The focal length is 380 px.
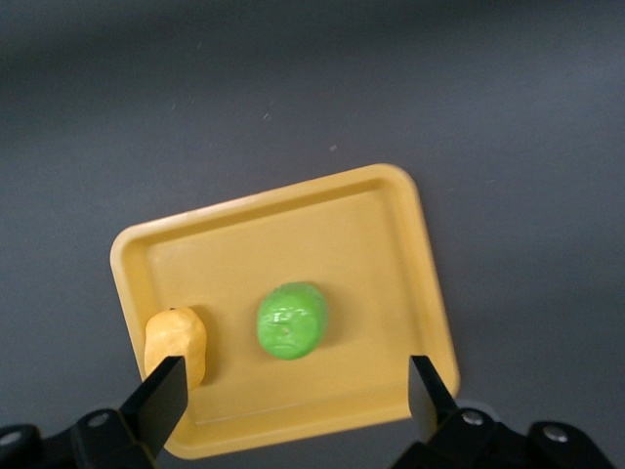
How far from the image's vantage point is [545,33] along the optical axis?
389mm

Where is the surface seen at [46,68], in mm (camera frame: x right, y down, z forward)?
(-301, -187, 420)

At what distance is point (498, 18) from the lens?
15.36 inches

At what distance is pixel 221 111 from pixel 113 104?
0.12 meters

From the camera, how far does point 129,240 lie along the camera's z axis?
1.304 ft

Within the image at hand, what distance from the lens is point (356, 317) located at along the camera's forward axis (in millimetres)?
416

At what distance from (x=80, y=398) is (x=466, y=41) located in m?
0.59

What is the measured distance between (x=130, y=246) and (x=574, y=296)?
480 mm

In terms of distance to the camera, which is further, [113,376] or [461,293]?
[113,376]

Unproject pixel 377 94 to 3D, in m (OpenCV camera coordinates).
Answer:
(0.067, -0.151, 0.402)

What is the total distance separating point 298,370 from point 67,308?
278 mm

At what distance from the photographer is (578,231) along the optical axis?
0.40m

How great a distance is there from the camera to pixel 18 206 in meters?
0.43

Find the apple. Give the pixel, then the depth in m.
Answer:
(291, 320), 0.349 m

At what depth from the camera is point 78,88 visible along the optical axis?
419 millimetres

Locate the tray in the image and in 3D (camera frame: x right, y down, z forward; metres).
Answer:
(361, 244), at (0.051, 0.009, 0.411)

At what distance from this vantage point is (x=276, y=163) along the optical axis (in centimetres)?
41.2
